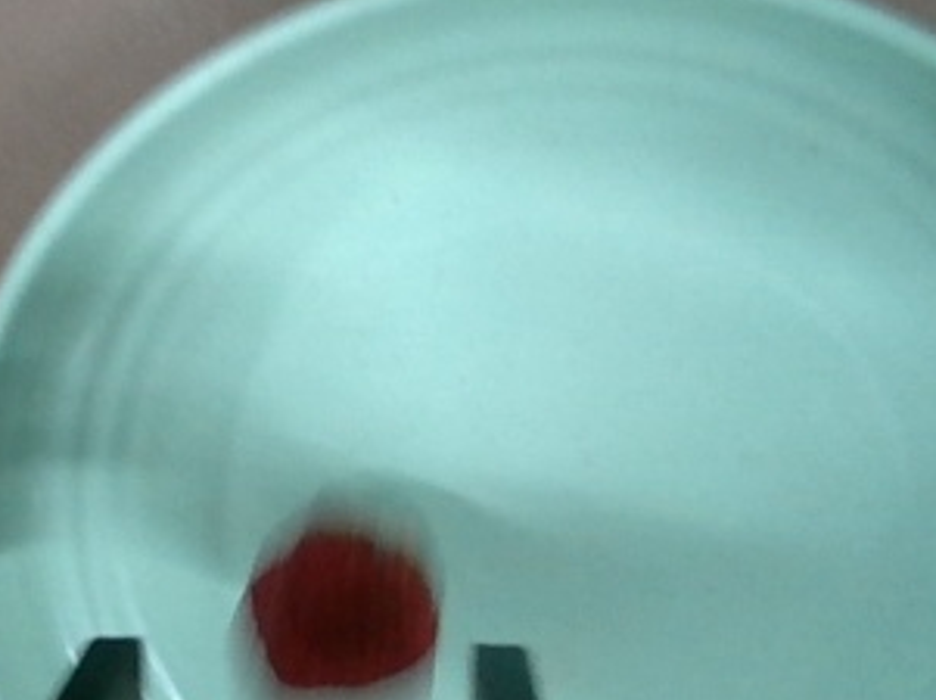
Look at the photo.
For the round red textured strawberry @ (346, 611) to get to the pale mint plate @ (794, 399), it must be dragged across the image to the right.
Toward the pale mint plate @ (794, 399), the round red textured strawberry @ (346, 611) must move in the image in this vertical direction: up.
